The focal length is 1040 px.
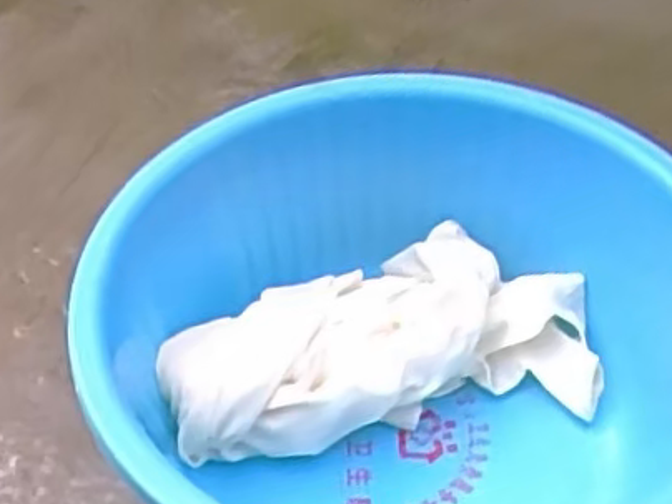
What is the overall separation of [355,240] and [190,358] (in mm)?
150

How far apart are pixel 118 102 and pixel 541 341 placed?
470 millimetres

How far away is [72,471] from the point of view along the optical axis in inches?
25.24

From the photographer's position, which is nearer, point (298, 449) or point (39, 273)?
point (298, 449)

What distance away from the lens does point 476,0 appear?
1.02 metres

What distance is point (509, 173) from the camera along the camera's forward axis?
65.2 cm

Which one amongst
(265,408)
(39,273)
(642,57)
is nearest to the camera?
(265,408)

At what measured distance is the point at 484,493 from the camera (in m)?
0.61

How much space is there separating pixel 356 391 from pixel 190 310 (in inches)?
4.61

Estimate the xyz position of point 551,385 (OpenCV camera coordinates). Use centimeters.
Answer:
(13.8, 8.5, 66.2)

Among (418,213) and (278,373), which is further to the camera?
(418,213)

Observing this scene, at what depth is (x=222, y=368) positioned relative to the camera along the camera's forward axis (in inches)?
23.85

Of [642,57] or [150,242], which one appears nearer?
[150,242]

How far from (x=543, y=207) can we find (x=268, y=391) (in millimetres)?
210

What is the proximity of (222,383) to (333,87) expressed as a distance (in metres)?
0.20

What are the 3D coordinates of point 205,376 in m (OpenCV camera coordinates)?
(-0.076, 0.073, 0.603)

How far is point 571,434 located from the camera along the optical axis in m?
0.64

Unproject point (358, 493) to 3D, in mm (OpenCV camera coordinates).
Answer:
(13, 144, 616)

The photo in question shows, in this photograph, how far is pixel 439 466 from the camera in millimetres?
630

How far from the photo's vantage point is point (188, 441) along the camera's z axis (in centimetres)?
59.7

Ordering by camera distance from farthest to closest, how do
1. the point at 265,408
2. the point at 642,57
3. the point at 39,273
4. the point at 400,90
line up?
the point at 642,57
the point at 39,273
the point at 400,90
the point at 265,408

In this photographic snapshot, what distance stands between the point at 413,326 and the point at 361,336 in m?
0.03

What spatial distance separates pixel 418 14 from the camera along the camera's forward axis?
103.7 cm
